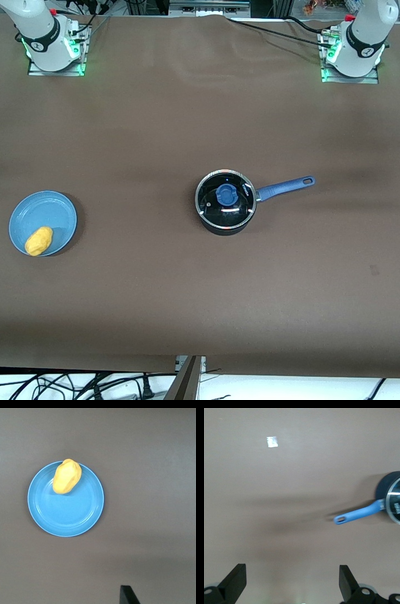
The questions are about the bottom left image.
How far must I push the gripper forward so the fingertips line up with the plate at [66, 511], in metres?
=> about 0.403 m
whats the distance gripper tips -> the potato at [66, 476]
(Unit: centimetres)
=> about 36.4 cm
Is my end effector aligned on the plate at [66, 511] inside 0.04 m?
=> yes
